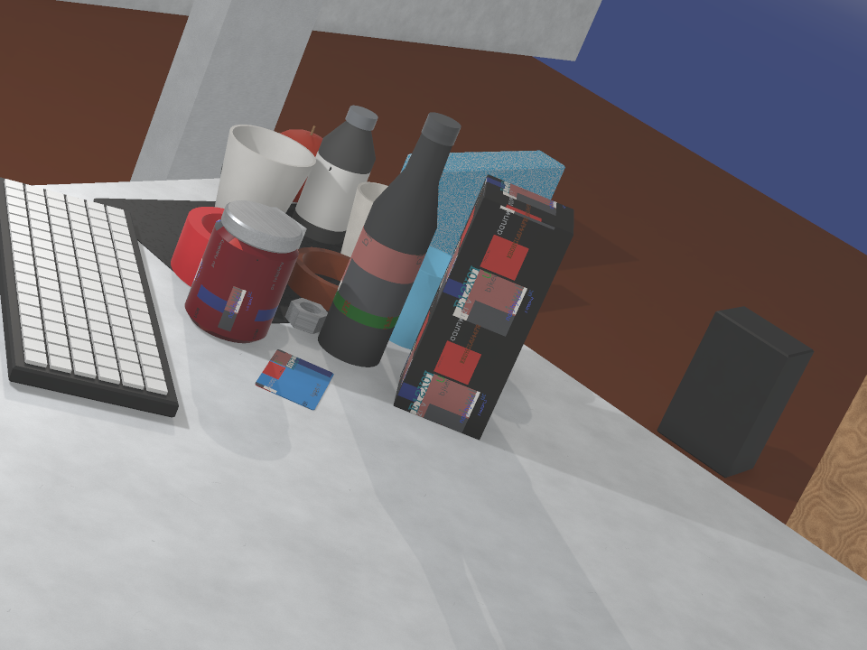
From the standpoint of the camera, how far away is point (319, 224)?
189.5cm

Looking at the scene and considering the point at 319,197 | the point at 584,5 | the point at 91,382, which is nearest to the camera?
the point at 91,382

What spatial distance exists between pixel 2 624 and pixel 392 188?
0.619 m

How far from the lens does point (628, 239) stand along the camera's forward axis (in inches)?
209.40

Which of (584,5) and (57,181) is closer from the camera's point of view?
(57,181)

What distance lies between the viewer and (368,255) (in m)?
1.634

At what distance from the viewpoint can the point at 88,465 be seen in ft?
4.381

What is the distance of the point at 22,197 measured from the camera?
166.7 cm

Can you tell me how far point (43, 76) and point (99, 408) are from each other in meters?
3.369

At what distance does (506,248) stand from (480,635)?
0.364 metres

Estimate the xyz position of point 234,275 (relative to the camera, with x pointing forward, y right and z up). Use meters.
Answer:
(1.579, -0.167, 0.041)

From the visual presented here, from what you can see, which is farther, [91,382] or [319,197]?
[319,197]

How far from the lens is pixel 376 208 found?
1628mm

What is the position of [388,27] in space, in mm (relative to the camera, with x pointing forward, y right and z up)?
(6258, -149, 990)

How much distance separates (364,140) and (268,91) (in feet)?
6.841

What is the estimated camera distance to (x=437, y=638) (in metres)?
1.310

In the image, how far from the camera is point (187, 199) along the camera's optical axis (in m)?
1.867
